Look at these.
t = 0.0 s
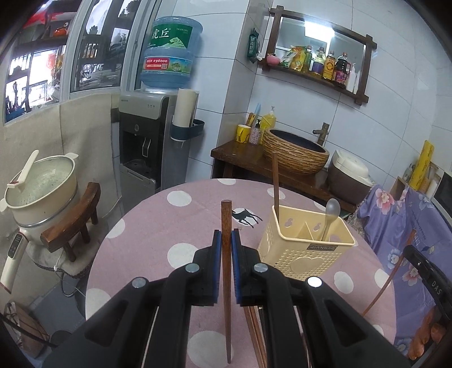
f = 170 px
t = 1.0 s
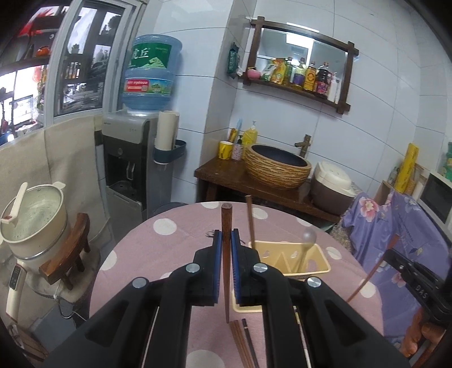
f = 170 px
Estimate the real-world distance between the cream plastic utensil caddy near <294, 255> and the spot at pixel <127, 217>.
About 91.4 centimetres.
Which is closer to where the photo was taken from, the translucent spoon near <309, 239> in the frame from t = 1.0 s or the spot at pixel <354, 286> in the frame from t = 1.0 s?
The translucent spoon near <309, 239> in the frame from t = 1.0 s.
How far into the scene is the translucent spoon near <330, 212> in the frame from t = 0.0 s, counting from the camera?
About 26.3 centimetres.
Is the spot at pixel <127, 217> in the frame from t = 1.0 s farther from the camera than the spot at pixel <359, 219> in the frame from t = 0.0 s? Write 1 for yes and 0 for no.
1
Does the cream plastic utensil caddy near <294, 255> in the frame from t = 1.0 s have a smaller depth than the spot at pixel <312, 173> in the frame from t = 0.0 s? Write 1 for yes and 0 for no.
1
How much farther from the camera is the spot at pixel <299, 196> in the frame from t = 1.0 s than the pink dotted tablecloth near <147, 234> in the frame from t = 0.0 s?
49.7 centimetres.
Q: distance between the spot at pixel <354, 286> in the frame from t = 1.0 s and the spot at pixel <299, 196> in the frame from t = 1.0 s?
About 54.6 centimetres.
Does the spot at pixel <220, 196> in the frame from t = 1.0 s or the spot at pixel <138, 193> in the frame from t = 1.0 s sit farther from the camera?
The spot at pixel <220, 196> in the frame from t = 1.0 s.
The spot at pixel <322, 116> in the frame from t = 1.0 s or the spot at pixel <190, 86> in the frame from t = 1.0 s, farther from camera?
The spot at pixel <322, 116> in the frame from t = 1.0 s.
